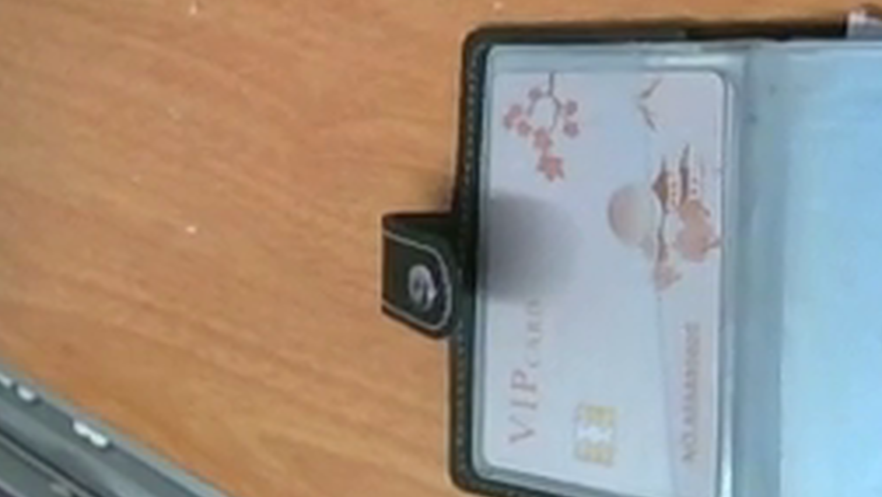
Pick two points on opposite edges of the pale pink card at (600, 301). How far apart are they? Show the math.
Real size ≈ 9.0 cm
Edges: (594, 488), (610, 47)
Size in the image = √((610 − 594)² + (488 − 47)²) = 441 px
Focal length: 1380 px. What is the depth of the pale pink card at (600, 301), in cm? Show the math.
Depth = focal length × real size ÷ size in the image = 1380 × 9.0 ÷ 441 = 28.2 cm
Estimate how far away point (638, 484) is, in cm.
27.4
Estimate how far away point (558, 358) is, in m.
0.288
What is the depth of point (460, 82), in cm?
31.7
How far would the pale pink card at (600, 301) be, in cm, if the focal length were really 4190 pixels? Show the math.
Depth = focal length × real size ÷ size in the image = 4190 × 9.0 ÷ 441 = 85.5 cm
